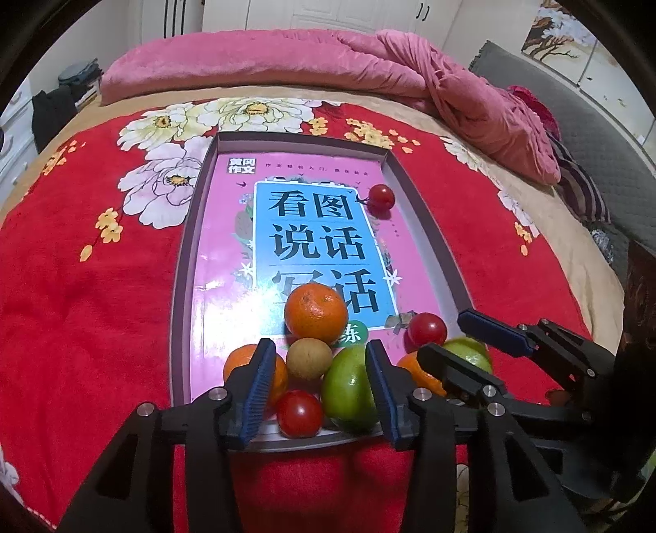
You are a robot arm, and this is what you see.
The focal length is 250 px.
<question>does the kiwi near (x=308, y=358) exceed 30 cm in distance from the camera
Write 1 for yes and 0 for no.</question>
<answer>0</answer>
<question>Checking: how far is the tray near (x=427, y=230) from my camera right now?</question>
<answer>Looks like 25.1 cm.</answer>
<question>Which lies at a shorter distance from the camera: the point at (x=277, y=115) or the point at (x=200, y=203)?</question>
<answer>The point at (x=200, y=203), by the look of it.</answer>
<question>depth from camera for the point at (x=175, y=431)</question>
<answer>About 6.1 cm.</answer>
<question>The point at (x=472, y=368) — depth?</question>
<answer>That's 10.7 cm.</answer>
